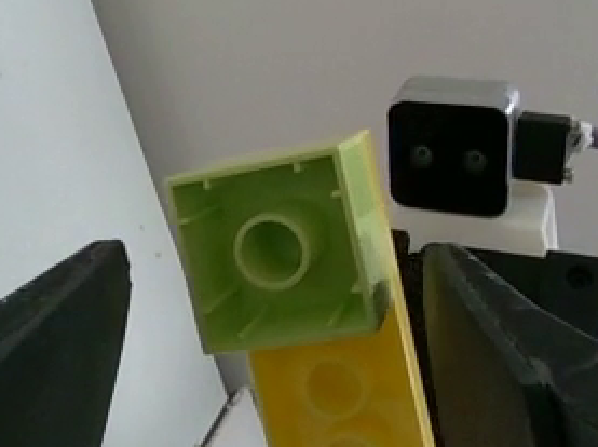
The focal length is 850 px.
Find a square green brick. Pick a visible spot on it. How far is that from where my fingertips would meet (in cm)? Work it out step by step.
Where the fingertips would meet: pixel (286, 259), depth ≈ 14.9 cm
Square green brick: pixel (283, 232), depth ≈ 14.7 cm
Forward = object depth - fingertip depth = 14.7 - 14.9 = -0.2 cm
Right of the fingertips ≈ 0.0 cm
Down from the fingertips ≈ -0.5 cm
Straight-line distance = √(forward² + right² + down²) = √((-0.2)² + 0.0² + (-0.5)²) = 0.5 cm
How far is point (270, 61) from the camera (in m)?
0.716
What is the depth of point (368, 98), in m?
0.709
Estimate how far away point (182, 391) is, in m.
0.648
